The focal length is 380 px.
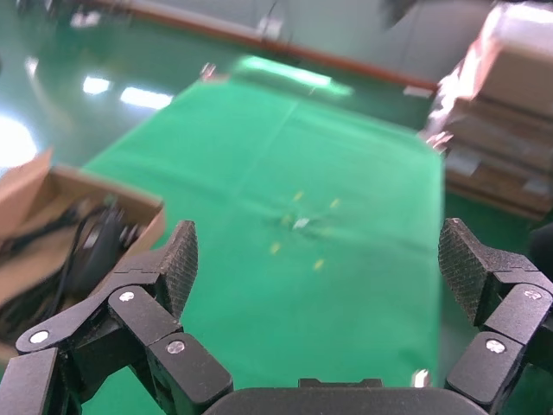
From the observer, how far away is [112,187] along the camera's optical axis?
0.589 metres

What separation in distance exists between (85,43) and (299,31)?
1843 mm

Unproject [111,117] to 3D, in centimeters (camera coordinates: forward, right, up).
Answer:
(242.5, -103.4, 56.9)

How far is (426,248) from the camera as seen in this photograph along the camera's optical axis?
0.618 metres

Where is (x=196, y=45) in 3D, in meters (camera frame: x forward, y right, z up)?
(3.438, -0.716, 1.462)

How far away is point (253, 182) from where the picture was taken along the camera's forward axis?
699 millimetres

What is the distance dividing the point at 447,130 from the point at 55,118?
2.292m

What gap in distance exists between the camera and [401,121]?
2.785 m

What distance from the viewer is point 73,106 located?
2.470 metres

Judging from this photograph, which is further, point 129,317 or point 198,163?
point 198,163

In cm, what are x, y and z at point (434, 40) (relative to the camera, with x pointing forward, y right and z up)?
(311.3, 133.5, 141.4)

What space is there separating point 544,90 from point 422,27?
1.733 m

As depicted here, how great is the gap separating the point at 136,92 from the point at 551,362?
291.3 cm

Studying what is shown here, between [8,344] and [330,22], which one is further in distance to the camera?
[330,22]

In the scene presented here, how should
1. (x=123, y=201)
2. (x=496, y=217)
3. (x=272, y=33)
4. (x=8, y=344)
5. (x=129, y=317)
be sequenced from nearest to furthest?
(x=129, y=317), (x=8, y=344), (x=123, y=201), (x=496, y=217), (x=272, y=33)

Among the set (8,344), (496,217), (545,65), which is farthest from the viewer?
(496,217)

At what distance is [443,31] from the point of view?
3050mm

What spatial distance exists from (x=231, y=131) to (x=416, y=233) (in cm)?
43.8

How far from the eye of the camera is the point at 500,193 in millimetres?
2056

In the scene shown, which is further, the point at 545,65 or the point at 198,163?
the point at 545,65

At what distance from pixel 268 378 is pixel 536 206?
7.105ft

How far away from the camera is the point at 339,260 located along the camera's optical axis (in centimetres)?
57.6

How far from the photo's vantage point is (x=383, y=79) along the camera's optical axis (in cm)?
336.6
